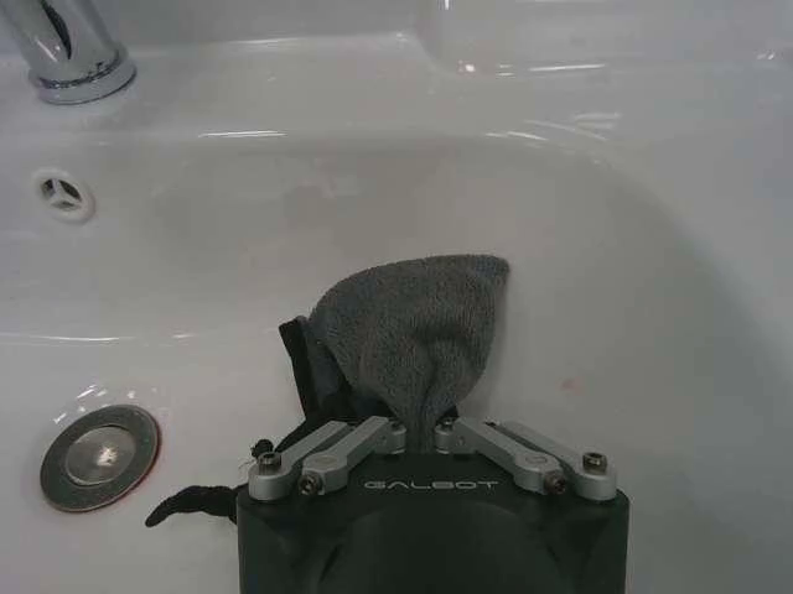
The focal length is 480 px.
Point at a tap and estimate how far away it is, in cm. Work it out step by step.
Position in the image: (78, 64)
Edge pixels: (26, 60), (103, 25)
Apparent size = √((103 - 26)² + (60 - 25)²) = 85 px
Real size ≈ 3.7 cm
Depth = focal length · real size / apparent size = 480 · 3.7 / 85 = 20.9 cm
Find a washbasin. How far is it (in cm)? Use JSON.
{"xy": [240, 234], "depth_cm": 25.1}
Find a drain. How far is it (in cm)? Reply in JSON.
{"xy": [103, 454], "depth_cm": 25.5}
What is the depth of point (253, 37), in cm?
23.7
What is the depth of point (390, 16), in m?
0.228
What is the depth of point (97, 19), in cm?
22.0
